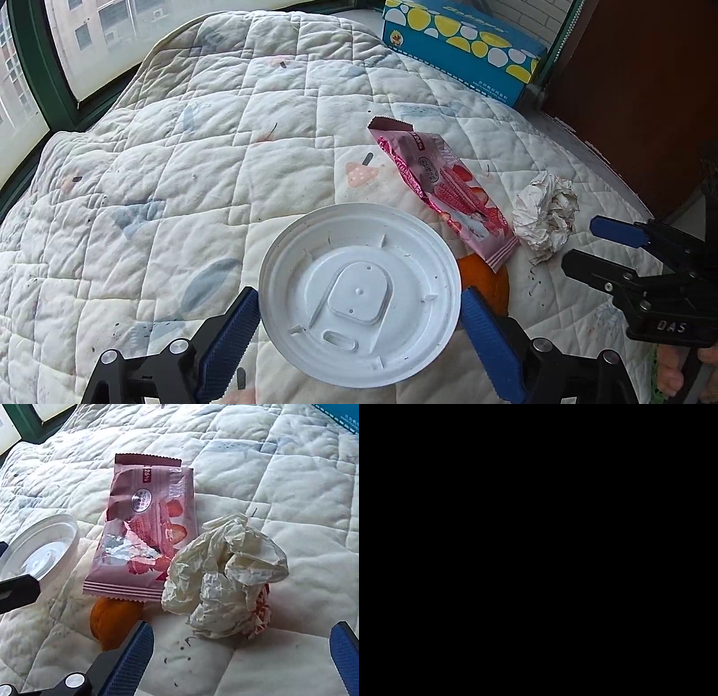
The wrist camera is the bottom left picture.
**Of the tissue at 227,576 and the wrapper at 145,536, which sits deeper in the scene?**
The wrapper.

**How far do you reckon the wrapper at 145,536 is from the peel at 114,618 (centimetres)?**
About 5.6 cm.

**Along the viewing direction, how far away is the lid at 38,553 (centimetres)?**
About 21.2 cm.

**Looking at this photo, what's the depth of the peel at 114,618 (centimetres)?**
About 16.3 cm.

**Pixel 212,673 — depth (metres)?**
About 0.143 m.

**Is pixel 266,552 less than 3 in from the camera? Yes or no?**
No.

